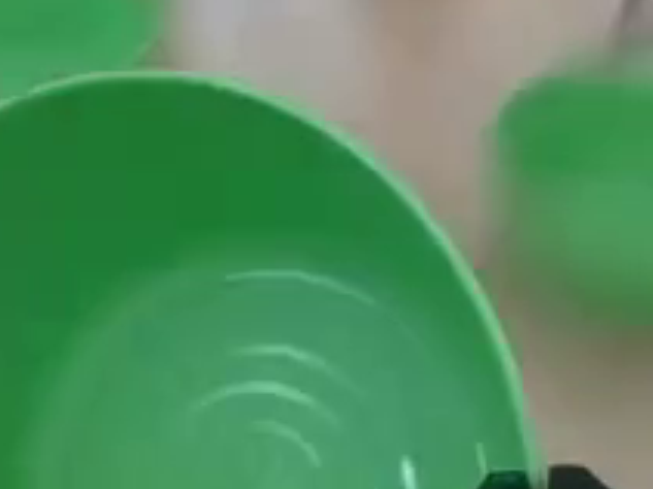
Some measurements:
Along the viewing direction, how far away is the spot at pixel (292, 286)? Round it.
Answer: about 6 in
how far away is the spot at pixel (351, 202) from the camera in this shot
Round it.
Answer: about 5 in
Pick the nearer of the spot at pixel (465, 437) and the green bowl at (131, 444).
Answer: the spot at pixel (465, 437)
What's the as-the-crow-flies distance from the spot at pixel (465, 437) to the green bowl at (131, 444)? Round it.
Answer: about 2 in
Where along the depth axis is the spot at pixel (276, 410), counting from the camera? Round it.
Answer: about 6 in
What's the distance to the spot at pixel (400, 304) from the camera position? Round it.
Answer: about 6 in
